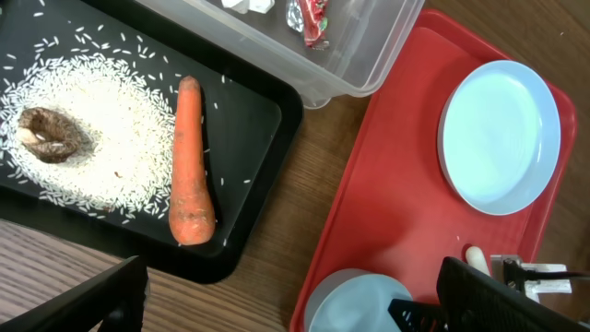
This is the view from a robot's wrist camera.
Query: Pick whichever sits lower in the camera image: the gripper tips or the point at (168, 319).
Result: the point at (168, 319)
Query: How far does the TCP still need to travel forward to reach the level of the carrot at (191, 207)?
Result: 0.136m
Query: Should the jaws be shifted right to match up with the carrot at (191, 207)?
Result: no
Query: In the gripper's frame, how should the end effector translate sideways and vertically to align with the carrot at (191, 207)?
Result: left by 0.086m, down by 0.066m
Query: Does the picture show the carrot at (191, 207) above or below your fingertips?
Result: above
